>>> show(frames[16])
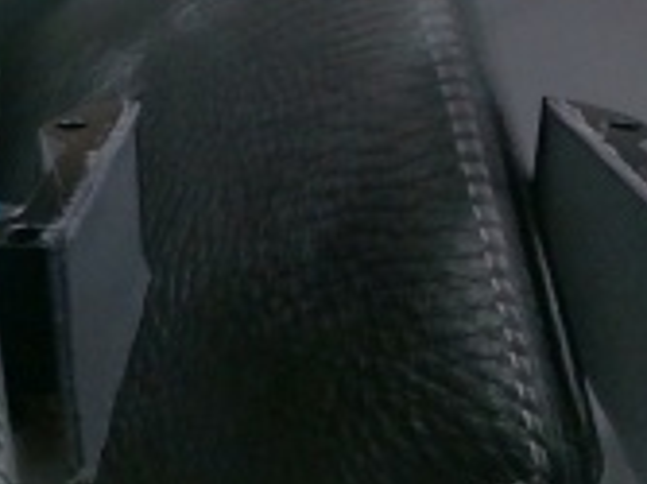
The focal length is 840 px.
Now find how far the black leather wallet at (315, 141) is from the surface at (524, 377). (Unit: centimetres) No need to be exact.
Best guess: 4 centimeters.
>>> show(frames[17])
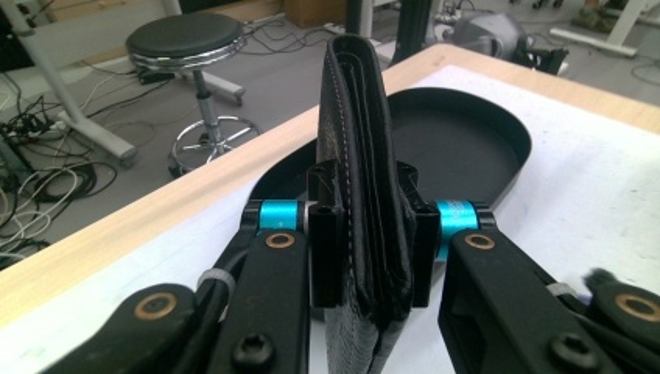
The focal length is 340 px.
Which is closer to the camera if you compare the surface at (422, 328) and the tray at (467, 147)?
Closer: the surface at (422, 328)
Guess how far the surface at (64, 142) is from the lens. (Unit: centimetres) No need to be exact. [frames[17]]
Roughly 141 centimeters.
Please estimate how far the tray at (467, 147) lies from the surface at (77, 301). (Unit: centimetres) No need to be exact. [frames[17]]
I get 36 centimeters.
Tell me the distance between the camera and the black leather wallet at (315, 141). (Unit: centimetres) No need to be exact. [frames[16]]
I'd say 12 centimeters.
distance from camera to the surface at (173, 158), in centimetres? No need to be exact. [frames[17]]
About 121 centimeters.
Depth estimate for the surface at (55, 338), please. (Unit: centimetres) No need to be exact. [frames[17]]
Its depth is about 21 centimeters.
